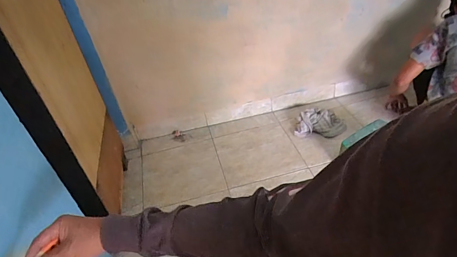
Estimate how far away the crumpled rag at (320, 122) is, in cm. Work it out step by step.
Opposite edges: (294, 124), (347, 127)
Physical size: about 29.4 cm
Size in the image = sqrt((347 - 294)^2 + (127 - 124)^2) = 53 px
Focal length: about 320 px
Depth = focal length * physical size / size in the image = 320 * 29.4 / 53 = 177.5 cm
